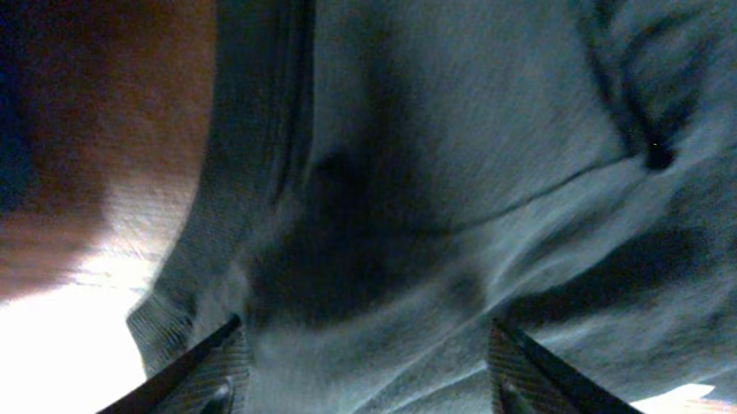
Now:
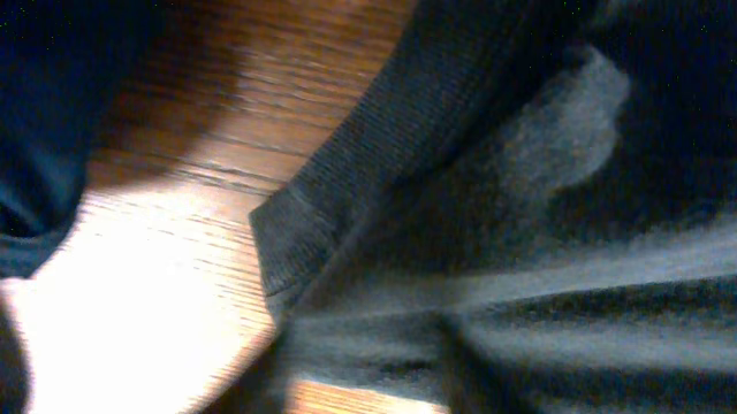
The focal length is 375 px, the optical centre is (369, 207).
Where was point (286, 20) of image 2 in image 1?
[132, 164]
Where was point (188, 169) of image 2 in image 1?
[69, 275]
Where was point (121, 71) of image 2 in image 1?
[2, 210]
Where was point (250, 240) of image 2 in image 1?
[125, 324]
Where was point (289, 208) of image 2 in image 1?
[152, 297]
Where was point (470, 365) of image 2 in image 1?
on the gripper
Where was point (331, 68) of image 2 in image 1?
[170, 194]
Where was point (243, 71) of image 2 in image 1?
[105, 201]
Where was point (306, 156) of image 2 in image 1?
[160, 258]
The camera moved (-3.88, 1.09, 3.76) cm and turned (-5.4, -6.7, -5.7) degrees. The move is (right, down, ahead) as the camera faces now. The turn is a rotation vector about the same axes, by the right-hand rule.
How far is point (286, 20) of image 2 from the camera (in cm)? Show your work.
Same point in image 1: (132, 164)
Lens distortion: small
Without the rotation = (132, 164) rotated by (5.4, 6.7, 5.7) degrees = (193, 111)
Shift in x = 193 - 286 = -93 px
Pixels from centre = 193 - 369 = -176 px
Depth = (focal length · move right - pixels from centre · move ahead) / shift = (375 · (-3.88) - (-176) · 3.76) / (-93) = (-1455 - (-661.76)) / (-93) = -793.24 / (-93) = 8.5 cm
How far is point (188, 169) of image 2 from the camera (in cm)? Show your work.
Same point in image 1: (69, 275)
Lens distortion: small
Without the rotation = (69, 275) rotated by (5.4, 6.7, 5.7) degrees = (134, 210)
Shift in x = 134 - 188 = -54 px
Pixels from centre = 134 - 369 = -235 px
Depth = (focal length · move right - pixels from centre · move ahead) / shift = (375 · (-3.88) - (-235) · 3.76) / (-54) = (-1455 - (-883.6)) / (-54) = -571.4 / (-54) = 10.6 cm
